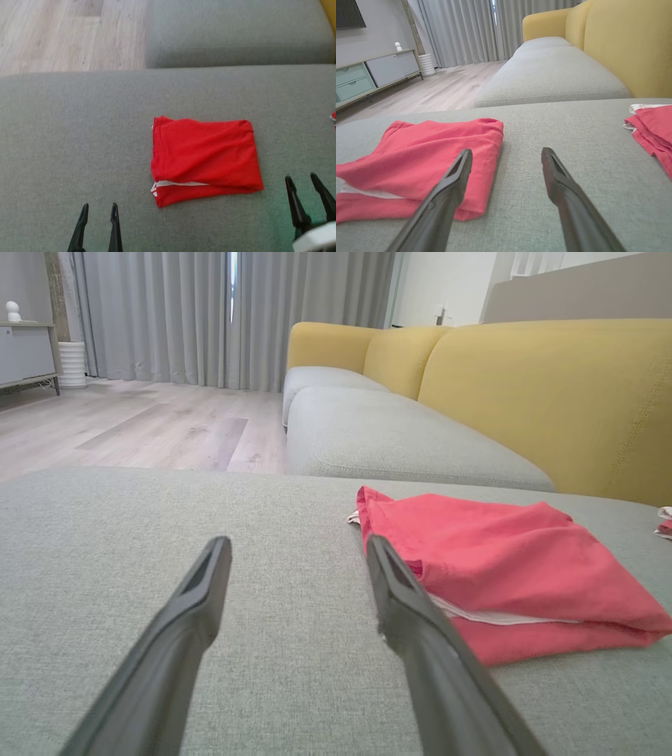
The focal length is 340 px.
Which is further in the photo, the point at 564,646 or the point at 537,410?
the point at 537,410

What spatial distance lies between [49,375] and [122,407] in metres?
0.612

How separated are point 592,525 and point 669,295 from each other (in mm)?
910

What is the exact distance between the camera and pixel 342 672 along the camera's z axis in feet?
0.648

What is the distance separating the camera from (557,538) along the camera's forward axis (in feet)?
0.933

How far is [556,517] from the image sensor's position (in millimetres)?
319

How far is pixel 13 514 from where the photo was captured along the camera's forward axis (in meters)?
0.293

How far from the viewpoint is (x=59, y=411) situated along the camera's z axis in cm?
194.7

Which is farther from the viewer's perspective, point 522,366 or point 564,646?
point 522,366

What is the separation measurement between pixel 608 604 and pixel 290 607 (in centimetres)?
21.5

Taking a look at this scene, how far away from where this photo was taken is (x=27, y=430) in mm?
1571

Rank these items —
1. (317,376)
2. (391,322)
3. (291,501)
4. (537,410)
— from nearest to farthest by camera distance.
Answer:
(291,501) < (537,410) < (317,376) < (391,322)

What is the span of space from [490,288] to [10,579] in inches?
82.35

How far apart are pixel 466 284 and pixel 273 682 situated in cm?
227.5

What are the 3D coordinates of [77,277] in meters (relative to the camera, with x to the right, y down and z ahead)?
(-2.343, -2.079, 2.856)

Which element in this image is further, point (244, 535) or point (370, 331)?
point (370, 331)

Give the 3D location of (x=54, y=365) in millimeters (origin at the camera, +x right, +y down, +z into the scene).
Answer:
(-2023, -1007, 2234)

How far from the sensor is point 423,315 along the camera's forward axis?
2485mm

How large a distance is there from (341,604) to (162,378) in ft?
12.471

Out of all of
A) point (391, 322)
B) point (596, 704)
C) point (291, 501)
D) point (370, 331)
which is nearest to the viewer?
point (596, 704)

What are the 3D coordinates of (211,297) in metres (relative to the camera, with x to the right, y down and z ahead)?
(-1.159, -1.934, 3.125)

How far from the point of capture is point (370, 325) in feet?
11.293

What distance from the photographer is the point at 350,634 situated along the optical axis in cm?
22.1
